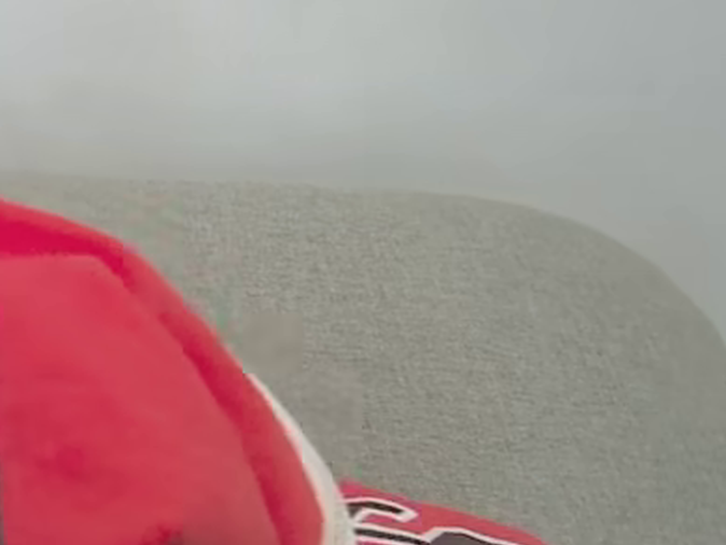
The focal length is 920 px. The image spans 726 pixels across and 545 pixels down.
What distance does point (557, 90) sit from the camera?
0.462 meters

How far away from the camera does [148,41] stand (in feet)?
1.339

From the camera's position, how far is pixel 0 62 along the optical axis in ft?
1.325

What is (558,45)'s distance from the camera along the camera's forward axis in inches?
17.45

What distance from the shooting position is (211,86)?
431mm
